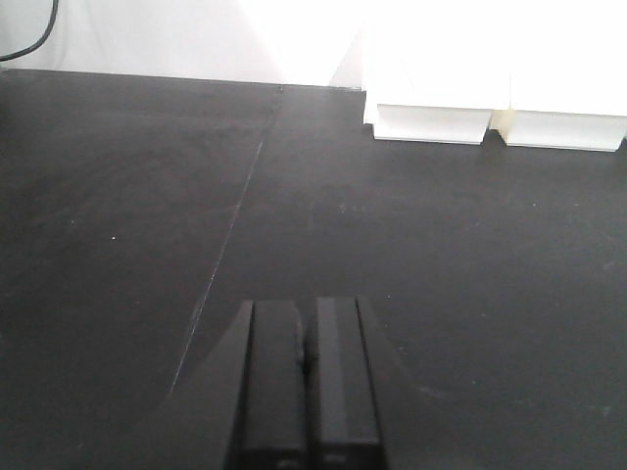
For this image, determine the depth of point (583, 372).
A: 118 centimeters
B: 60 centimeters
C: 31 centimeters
C

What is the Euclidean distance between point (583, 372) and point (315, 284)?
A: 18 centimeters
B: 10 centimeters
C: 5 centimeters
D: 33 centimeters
A

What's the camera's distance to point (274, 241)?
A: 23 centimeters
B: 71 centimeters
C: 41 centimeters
C

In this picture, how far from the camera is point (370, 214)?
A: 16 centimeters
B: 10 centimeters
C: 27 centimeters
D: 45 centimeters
D

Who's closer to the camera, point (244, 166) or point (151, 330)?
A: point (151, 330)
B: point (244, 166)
A

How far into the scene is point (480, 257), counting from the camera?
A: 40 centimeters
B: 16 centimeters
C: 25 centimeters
A

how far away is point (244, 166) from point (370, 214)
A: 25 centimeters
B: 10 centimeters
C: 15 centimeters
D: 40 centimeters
C

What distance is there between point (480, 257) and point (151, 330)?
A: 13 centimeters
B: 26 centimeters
B

